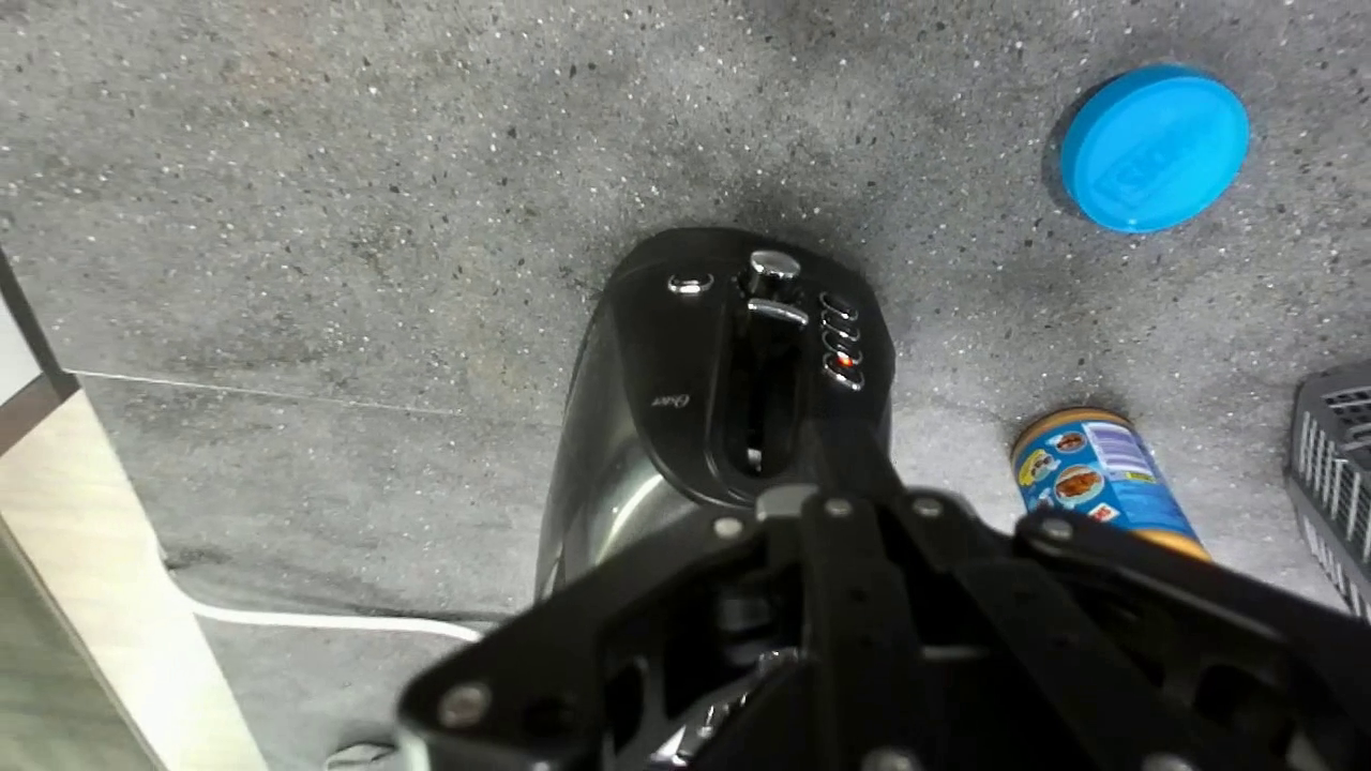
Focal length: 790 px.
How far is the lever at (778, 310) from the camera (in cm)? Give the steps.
True size ≈ 2.7 cm
Opposite edges: (747, 303), (809, 318)
Apparent size = sqrt((809 - 747)^2 + (318 - 303)^2) = 64 px
Distance = focal length * true size / apparent size = 790 * 2.7 / 64 = 33.3 cm
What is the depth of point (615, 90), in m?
0.36
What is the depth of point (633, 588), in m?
0.10
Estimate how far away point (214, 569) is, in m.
0.61
